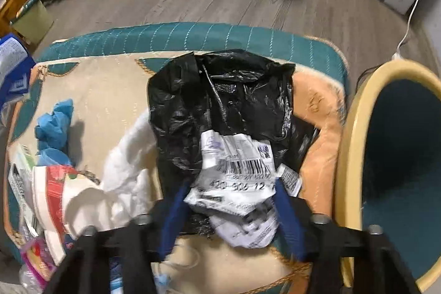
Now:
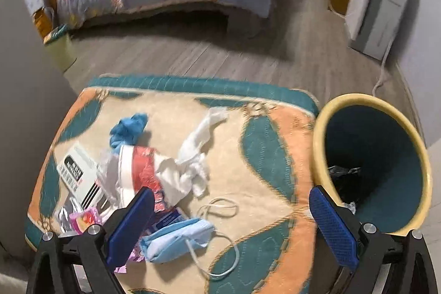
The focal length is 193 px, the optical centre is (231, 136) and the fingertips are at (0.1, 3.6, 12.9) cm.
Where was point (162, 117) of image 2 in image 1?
[98, 98]
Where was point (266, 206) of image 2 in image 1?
[247, 263]
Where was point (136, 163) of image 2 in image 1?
[51, 193]
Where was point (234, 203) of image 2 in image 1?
[196, 254]
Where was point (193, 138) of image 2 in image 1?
[124, 148]
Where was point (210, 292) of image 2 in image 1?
out of view
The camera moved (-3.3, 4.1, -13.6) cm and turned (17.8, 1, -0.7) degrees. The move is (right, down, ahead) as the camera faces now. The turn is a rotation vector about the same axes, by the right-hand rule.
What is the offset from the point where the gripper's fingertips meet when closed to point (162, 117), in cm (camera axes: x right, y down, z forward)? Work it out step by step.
Match in image 1: (98, 98)
Lens distortion: too large to triangulate
Depth by eye ≈ 30.5 cm
Right of the camera ≈ -11.5 cm
Down from the camera ≈ -3.1 cm
Offset = (right, down, depth) - fingertips = (-11.5, -3.1, 30.5) - (0.1, 3.6, 12.9) = (-11.6, -6.7, 17.6) cm
Would the fingertips close on that exact spot? no
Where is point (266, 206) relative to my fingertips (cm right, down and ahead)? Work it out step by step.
Match in image 1: (247, 263)
Lens distortion: too large to triangulate
Depth by eye ≈ 22.0 cm
Right of the camera ≈ 4.2 cm
Down from the camera ≈ 8.6 cm
Offset = (right, down, depth) - fingertips = (4.2, 8.6, 22.0) - (0.1, 3.6, 12.9) = (4.1, 5.0, 9.1) cm
Would the fingertips close on that exact spot? no
